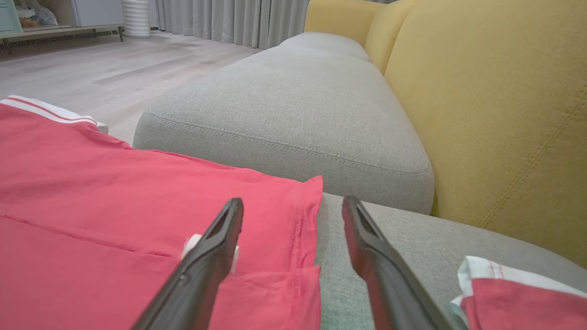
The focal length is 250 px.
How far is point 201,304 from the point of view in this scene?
0.063 metres

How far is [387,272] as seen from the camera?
70mm

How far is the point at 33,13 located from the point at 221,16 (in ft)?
6.334

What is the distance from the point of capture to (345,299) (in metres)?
0.142

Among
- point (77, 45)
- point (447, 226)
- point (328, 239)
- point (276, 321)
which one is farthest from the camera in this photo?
point (77, 45)

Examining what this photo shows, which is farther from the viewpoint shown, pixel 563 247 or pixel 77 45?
pixel 77 45

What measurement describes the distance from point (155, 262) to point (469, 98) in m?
0.516

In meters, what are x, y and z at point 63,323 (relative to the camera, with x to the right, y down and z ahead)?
(-0.104, 0.071, 0.101)

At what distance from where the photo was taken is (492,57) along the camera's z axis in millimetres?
406

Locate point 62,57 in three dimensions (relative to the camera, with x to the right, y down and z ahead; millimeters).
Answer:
(-1669, -779, 1771)

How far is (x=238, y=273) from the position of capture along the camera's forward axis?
14.3 centimetres

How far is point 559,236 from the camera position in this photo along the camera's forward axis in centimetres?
30.9

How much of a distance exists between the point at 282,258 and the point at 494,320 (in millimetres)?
115

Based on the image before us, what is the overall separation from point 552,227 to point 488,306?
300mm

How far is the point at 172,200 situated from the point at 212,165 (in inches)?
3.14

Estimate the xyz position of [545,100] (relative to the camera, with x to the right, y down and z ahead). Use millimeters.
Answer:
(297, -76, 293)

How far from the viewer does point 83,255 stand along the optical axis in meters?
0.130

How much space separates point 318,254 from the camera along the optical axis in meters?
0.171

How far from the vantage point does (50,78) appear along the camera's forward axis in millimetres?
1405

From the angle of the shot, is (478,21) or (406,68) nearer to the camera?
(478,21)

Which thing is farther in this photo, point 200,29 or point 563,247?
point 200,29

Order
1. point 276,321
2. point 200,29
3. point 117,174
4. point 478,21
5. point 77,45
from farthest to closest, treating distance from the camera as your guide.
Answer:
point 200,29 > point 77,45 > point 478,21 > point 117,174 > point 276,321

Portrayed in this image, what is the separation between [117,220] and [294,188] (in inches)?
5.42
